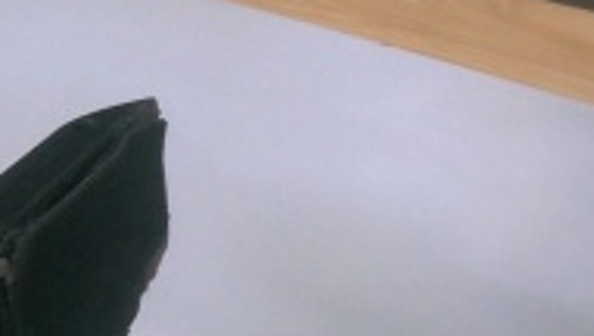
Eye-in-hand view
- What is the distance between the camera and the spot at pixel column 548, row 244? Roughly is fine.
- about 11 inches
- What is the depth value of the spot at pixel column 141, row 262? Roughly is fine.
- about 3 inches
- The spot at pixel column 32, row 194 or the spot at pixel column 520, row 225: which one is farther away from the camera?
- the spot at pixel column 520, row 225
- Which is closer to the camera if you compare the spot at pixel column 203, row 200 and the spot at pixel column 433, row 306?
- the spot at pixel column 433, row 306
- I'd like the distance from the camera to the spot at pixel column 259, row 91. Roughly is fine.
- about 14 inches
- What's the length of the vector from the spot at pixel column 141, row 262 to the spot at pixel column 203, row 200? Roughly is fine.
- about 9 inches
